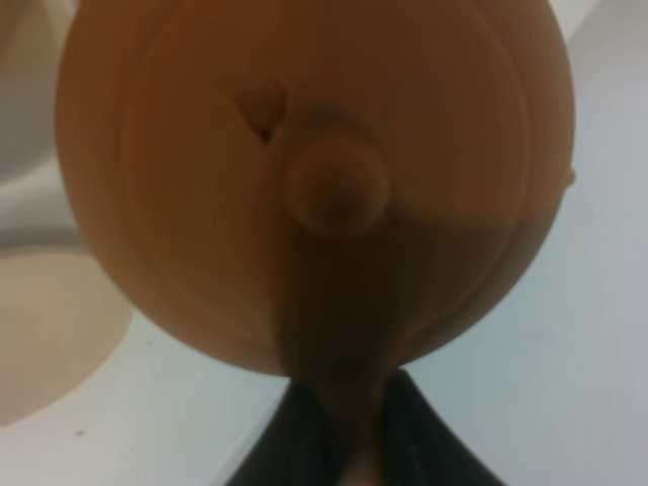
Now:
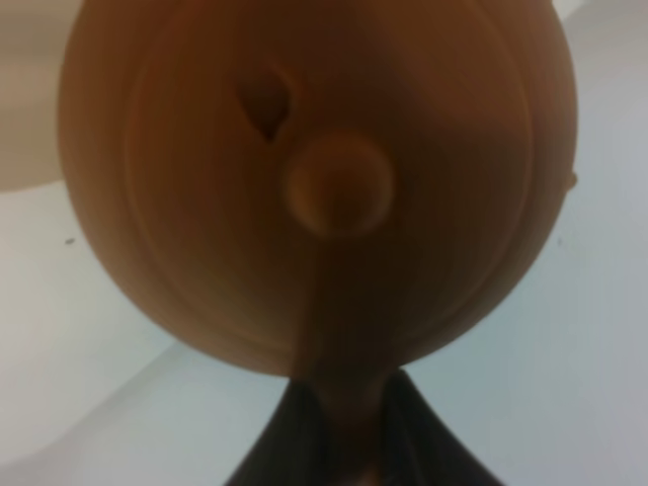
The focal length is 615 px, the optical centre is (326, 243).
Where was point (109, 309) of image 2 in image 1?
[130, 467]
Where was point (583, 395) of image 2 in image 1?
[595, 462]
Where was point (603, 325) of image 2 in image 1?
[595, 391]
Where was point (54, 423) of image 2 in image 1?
out of view
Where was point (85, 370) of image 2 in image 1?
out of view
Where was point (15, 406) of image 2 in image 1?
out of view
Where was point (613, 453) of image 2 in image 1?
out of view
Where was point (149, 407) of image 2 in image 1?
out of view
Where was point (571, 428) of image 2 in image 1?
out of view
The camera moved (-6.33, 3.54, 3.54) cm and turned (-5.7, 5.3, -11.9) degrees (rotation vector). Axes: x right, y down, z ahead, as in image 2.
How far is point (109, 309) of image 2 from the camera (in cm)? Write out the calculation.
Same point in image 1: (130, 467)
Lens distortion: small
With the camera's turn undone = (130, 467) rotated by (5.7, -5.3, 11.9) degrees = (35, 356)
Shift in x = 35 - 109 = -74 px
Pixels from centre = 35 - 326 = -291 px
Depth = (focal length * move right - pixels from centre * move ahead) / shift = (615 * (-6.33) - (-291) * 3.54) / (-74) = (-3892.95 - (-1030.14)) / (-74) = -2862.81 / (-74) = 38.7 cm
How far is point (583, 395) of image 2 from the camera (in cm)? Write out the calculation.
Same point in image 1: (595, 462)
Lens distortion: small
With the camera's turn undone = (595, 462) rotated by (5.7, -5.3, 11.9) degrees = (482, 431)
Shift in x = 482 - 583 = -101 px
Pixels from centre = 482 - 326 = 156 px
Depth = (focal length * move right - pixels from centre * move ahead) / shift = (615 * (-6.33) - 156 * 3.54) / (-101) = (-3892.95 - 552.24) / (-101) = -4445.19 / (-101) = 44.0 cm
